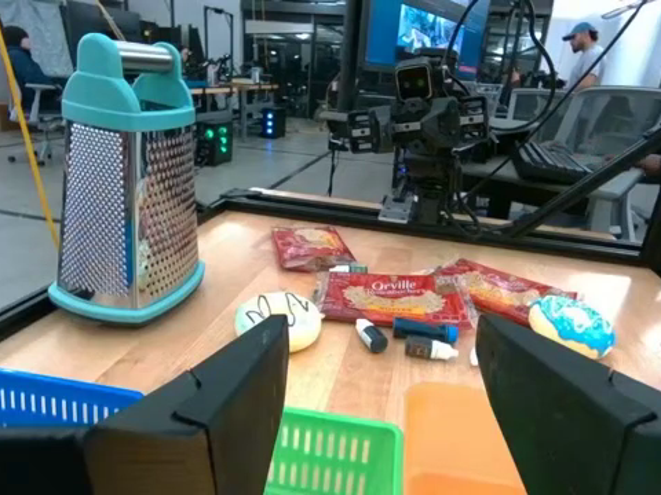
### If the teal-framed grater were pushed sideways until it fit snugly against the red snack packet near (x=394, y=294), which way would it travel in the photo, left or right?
right

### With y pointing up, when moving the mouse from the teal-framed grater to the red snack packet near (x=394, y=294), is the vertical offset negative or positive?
negative

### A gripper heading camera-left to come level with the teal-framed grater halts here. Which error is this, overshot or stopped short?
stopped short

